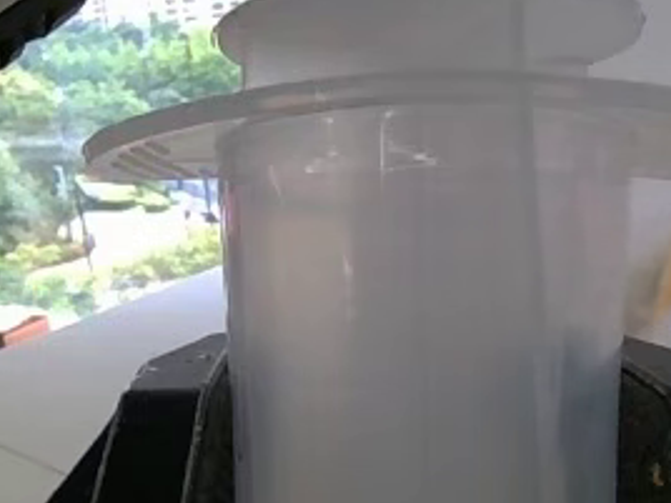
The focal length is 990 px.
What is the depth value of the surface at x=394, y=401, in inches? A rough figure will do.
The surface at x=394, y=401 has a depth from the camera of 3 inches.
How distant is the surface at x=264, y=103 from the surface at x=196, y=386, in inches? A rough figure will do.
Measured point to point, the surface at x=196, y=386 and the surface at x=264, y=103 are 1 inch apart.
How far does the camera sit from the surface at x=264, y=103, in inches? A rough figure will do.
The depth of the surface at x=264, y=103 is 3 inches.
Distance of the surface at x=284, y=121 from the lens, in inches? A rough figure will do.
The depth at the surface at x=284, y=121 is 3 inches.
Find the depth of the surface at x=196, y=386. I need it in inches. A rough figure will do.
In this image, the depth of the surface at x=196, y=386 is roughly 3 inches.
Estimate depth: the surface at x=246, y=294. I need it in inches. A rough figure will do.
From the lens, the surface at x=246, y=294 is about 3 inches away.
